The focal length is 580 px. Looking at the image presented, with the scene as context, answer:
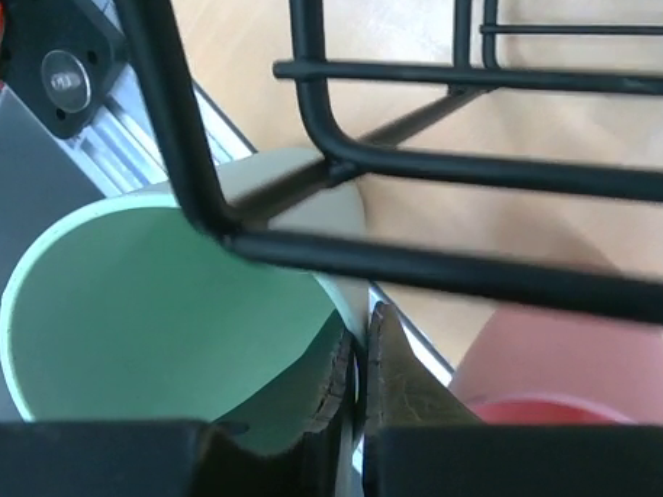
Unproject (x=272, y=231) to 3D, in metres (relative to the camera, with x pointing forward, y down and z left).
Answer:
(0.071, -0.002, 0.007)

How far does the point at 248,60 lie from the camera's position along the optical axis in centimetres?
24.8

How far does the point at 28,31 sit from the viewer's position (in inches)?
11.54

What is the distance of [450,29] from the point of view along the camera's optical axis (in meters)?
0.20

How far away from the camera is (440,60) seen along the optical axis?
0.691 ft

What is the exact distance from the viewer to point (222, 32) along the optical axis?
249 mm

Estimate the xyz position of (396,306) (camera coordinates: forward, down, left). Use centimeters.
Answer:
(26.3, 2.7, -3.0)

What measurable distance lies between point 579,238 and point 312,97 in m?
0.16

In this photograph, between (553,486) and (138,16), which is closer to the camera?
(553,486)

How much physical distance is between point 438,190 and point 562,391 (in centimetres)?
11.8

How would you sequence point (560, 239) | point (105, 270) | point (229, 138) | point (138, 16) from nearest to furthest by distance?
point (138, 16)
point (105, 270)
point (560, 239)
point (229, 138)

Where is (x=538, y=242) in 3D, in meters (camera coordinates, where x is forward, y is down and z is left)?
(0.221, -0.002, -0.082)

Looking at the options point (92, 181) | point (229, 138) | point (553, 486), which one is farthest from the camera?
point (92, 181)

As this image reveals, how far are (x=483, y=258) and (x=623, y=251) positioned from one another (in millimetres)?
173

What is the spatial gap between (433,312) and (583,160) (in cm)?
9.4

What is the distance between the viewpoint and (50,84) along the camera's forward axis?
0.30 meters

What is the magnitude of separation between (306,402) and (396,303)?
0.18 m

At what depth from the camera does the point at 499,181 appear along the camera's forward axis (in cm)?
8.3

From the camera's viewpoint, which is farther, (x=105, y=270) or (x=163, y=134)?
(x=105, y=270)

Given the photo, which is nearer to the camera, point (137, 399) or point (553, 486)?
point (553, 486)

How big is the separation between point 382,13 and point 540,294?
182 mm

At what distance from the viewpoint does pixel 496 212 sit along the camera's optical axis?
224mm

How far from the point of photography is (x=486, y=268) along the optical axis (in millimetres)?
60
